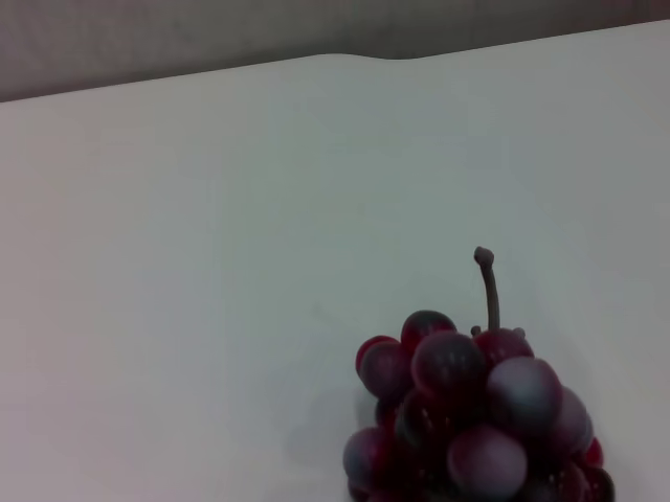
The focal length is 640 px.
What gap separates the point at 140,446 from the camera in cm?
26.5

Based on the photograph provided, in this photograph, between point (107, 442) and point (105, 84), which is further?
point (105, 84)

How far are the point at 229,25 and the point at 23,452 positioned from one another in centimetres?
27.9

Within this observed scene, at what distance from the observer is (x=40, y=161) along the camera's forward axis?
1.264 ft

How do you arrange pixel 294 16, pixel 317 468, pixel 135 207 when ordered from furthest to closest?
pixel 294 16 → pixel 135 207 → pixel 317 468

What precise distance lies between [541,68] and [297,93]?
0.158 metres

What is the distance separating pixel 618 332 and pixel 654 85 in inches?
7.54

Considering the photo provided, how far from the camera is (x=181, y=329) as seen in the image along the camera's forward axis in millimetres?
300

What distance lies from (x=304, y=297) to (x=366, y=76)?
0.598 ft

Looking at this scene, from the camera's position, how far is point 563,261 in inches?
12.30

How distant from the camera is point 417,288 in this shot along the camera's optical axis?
1.008ft

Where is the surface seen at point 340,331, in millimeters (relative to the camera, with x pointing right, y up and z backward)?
(6, -36, -294)

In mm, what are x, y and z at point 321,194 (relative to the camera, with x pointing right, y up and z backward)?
(-3, 33, -353)

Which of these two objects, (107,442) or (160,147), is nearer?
(107,442)

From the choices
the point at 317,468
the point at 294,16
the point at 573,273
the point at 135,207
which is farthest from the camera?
the point at 294,16

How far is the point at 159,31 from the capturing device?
1.340 feet

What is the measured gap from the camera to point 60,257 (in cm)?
33.4

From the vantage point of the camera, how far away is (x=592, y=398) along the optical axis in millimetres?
266

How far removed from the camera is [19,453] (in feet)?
0.873

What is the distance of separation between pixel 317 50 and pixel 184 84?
0.304ft

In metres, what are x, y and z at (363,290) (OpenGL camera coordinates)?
(0.017, -0.018, -0.308)

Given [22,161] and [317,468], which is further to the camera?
[22,161]

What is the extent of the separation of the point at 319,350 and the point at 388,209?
0.094m
